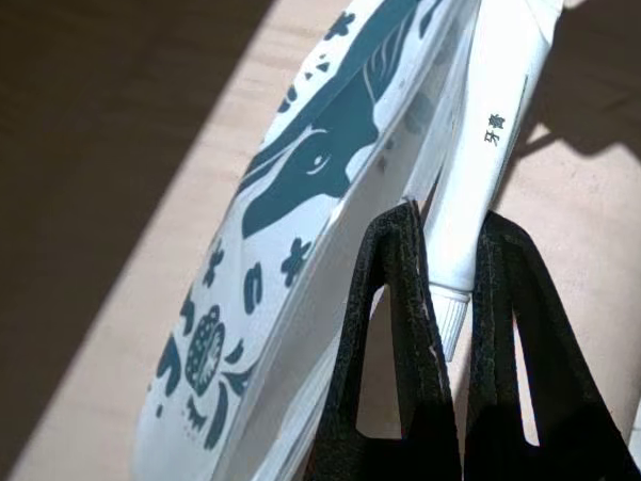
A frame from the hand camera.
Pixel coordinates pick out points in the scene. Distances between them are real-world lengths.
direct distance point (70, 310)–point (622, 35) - 0.269 metres
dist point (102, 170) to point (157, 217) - 0.040 metres
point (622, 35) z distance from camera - 0.298 metres
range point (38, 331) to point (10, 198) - 0.072 metres
